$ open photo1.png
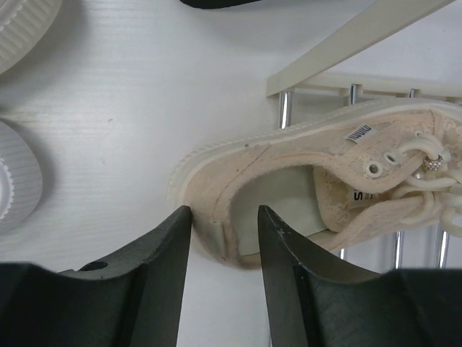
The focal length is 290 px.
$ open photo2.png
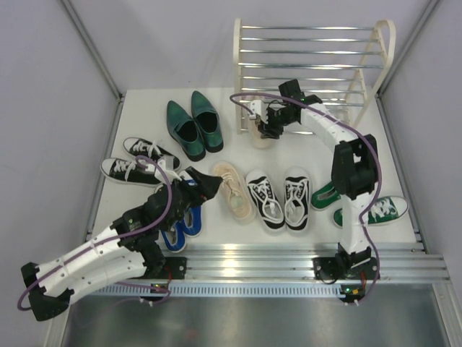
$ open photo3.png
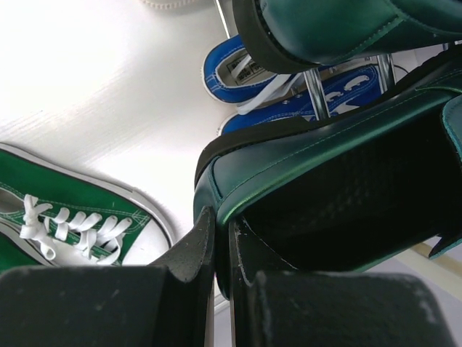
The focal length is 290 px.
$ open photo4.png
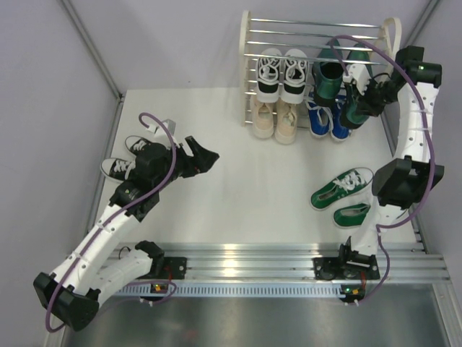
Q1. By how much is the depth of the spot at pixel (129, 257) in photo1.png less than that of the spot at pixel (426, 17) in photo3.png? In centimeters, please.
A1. 2.8 cm

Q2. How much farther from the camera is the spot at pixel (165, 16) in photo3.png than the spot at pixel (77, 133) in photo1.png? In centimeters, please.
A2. 12.4 cm

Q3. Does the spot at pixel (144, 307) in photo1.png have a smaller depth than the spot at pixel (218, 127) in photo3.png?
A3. Yes

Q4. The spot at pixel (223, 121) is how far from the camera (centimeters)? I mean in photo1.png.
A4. 23.7 cm

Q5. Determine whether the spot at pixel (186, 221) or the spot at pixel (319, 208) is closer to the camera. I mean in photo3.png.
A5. The spot at pixel (319, 208)

